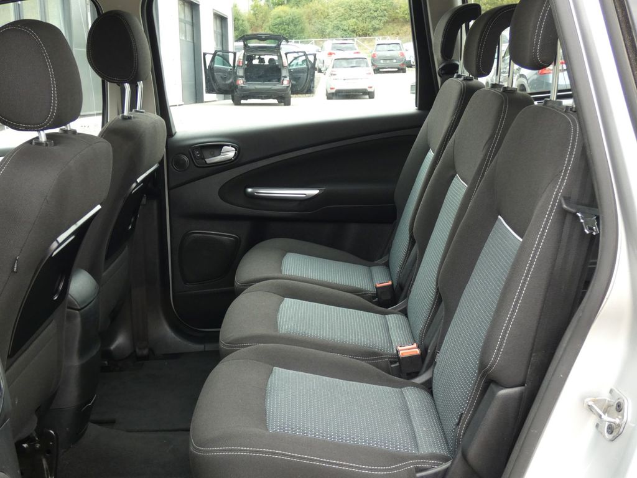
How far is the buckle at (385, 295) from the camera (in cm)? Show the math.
Edge pixels: (388, 280), (388, 307)
True span ≈ 7.5 cm
Span in pixels = 307 - 280 = 27 px
Focal length ≈ 790 px
Depth = focal length · true span / span in pixels = 790 · 7.5 / 27 = 219.4 cm
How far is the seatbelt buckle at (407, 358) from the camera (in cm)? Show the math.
Edge pixels: (407, 345), (413, 376)
True span ≈ 7.4 cm
Span in pixels = √((413 - 407)² + (376 - 345)²) = 32 px
Depth = focal length · true span / span in pixels = 790 · 7.4 / 32 = 182.7 cm
